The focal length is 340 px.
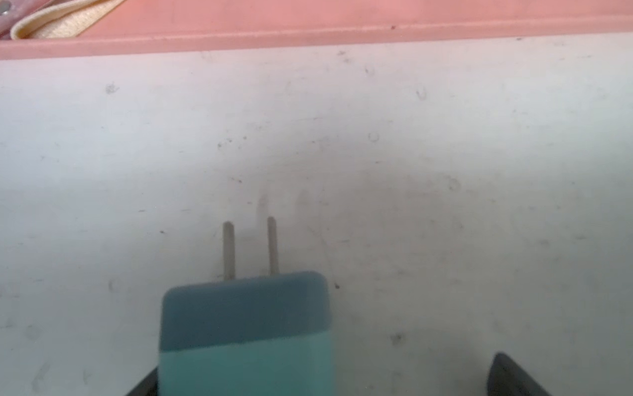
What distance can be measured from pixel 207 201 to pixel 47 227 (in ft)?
0.183

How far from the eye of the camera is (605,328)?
98mm

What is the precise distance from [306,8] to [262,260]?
0.302 ft

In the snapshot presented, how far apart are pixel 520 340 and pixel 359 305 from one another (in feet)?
0.160

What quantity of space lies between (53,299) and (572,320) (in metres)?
0.163

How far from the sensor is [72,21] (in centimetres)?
13.6

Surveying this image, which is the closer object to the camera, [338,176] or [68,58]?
[338,176]

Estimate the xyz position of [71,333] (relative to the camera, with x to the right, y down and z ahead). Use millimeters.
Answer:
(-76, 39, 111)

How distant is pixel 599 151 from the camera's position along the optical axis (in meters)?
0.110

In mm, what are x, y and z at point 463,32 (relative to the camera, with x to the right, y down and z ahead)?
(56, -58, 120)

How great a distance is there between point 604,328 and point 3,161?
0.209 meters

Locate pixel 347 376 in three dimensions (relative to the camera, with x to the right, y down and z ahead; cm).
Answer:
(1.0, 4.9, 10.1)

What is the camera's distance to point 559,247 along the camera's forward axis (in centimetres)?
10.4

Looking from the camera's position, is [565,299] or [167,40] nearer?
[565,299]

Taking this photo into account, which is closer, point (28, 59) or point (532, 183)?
point (532, 183)

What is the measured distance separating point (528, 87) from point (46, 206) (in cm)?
17.8

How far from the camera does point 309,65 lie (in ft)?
0.420

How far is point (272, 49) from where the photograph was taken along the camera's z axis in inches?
5.16

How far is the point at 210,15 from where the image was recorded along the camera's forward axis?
5.26 inches

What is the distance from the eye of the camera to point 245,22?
5.18 inches

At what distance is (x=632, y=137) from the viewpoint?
0.361 feet
